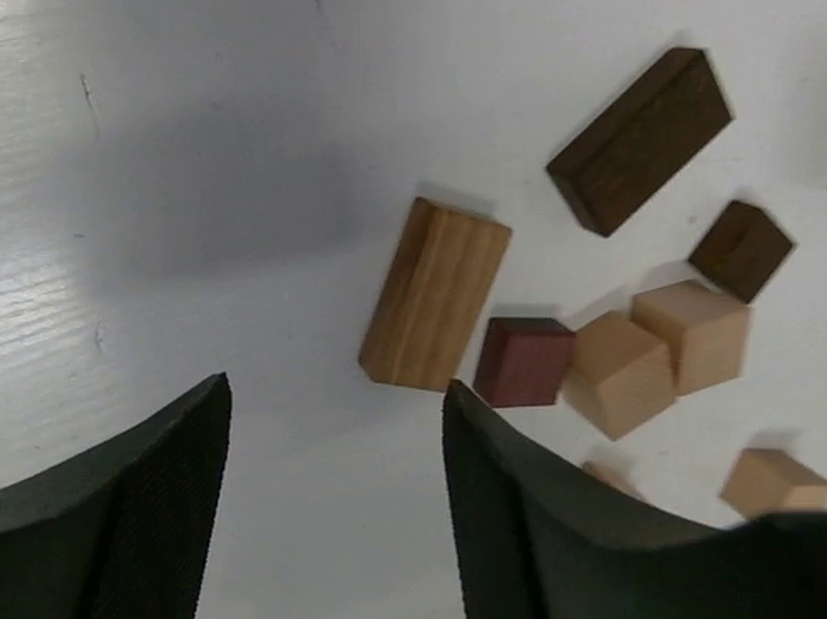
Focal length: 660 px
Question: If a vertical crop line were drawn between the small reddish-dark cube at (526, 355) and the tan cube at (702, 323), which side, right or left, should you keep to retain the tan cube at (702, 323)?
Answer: right

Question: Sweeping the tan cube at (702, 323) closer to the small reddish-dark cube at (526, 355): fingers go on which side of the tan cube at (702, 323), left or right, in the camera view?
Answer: right

